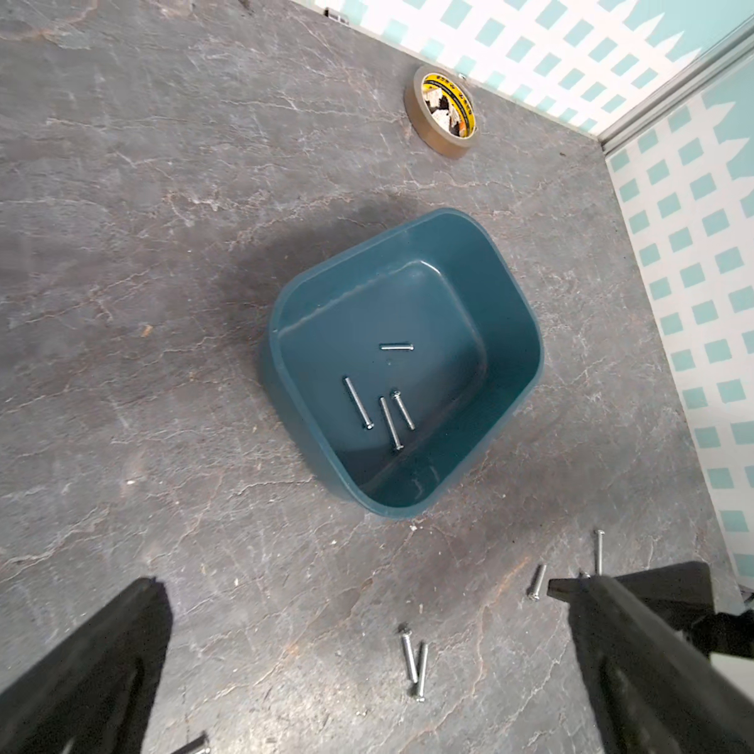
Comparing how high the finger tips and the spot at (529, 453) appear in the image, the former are lower.
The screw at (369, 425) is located 9.3 inches from the end effector's fingertips.
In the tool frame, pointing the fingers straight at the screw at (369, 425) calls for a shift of 0.2 inches right and 4.0 inches down.
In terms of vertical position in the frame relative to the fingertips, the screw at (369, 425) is further up.
